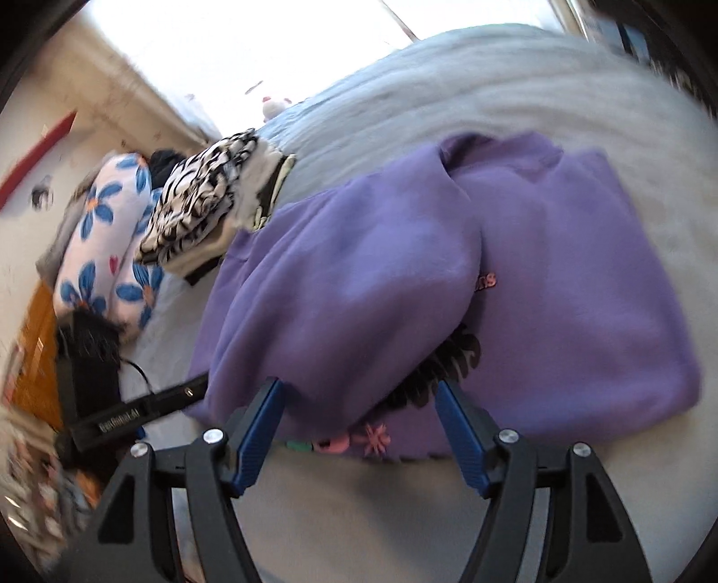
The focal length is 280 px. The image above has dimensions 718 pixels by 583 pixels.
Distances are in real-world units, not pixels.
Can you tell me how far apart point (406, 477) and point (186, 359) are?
392 mm

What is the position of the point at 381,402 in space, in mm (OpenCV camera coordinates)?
(13, 57, 163)

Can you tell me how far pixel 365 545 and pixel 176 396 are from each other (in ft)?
0.620

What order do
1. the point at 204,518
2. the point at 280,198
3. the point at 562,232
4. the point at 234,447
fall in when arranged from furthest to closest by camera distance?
the point at 280,198
the point at 562,232
the point at 234,447
the point at 204,518

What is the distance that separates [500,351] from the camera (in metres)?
0.139

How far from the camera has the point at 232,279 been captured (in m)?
0.346

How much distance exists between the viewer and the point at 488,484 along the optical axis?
0.190 feet

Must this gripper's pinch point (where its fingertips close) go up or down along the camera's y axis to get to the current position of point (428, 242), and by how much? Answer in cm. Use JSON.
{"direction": "up", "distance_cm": 7.4}

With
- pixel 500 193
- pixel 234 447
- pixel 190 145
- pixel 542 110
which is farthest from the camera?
pixel 190 145

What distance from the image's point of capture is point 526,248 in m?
0.149

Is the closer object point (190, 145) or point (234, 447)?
point (234, 447)

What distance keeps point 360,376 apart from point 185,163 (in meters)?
0.688

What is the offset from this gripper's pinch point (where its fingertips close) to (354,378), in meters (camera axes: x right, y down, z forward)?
(-0.004, 0.000, 0.014)

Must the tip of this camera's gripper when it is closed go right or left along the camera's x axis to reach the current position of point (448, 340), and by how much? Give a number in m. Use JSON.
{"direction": "right", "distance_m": 0.051}

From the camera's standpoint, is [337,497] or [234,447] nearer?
[234,447]

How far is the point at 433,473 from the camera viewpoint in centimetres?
14.3

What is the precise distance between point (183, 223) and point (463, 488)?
1.710 feet

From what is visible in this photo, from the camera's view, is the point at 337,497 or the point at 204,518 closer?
the point at 204,518

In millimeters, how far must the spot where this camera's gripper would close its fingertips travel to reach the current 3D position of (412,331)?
37

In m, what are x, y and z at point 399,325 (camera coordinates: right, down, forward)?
(0.019, 0.008, 0.136)

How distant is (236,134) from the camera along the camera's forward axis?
45.3cm

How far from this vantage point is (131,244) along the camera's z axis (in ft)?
2.141

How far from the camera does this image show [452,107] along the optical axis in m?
0.317

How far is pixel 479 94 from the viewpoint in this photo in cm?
30.3

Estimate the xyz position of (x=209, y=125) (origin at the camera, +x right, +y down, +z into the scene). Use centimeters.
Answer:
(-74.8, -91.6, 98.6)

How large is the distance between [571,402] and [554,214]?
0.439 feet

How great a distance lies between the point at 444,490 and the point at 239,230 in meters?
0.448
